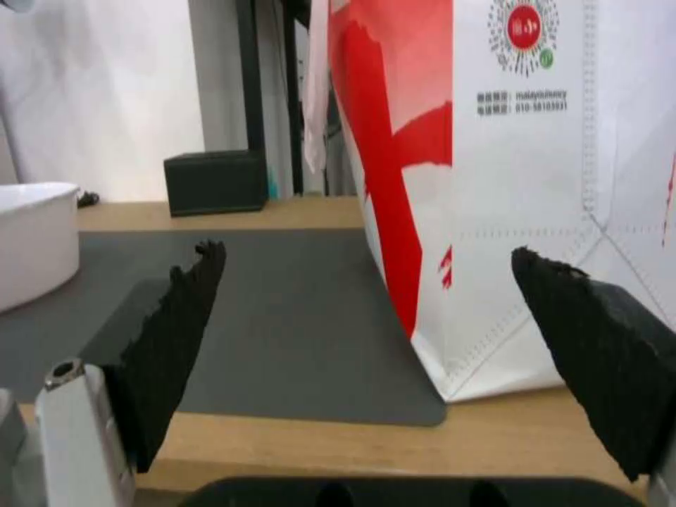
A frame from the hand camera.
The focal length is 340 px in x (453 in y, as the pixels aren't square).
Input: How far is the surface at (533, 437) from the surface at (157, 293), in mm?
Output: 253 mm
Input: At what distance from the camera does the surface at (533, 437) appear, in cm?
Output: 23.7 cm
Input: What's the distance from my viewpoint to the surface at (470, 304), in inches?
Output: 9.7 in
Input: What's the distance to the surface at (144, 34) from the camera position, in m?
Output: 0.834 m
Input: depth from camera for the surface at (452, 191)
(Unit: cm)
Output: 23.4 cm
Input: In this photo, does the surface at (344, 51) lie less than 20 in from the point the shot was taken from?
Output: yes
